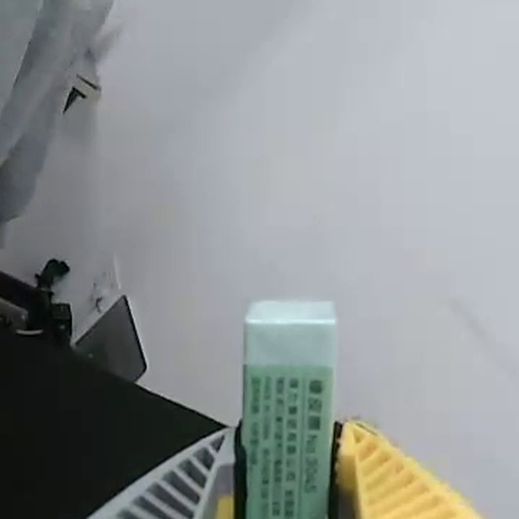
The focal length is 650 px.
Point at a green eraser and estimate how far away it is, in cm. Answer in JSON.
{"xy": [286, 460], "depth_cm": 12.3}
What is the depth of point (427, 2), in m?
1.098
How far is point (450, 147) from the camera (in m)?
0.951
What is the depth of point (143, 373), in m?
1.190
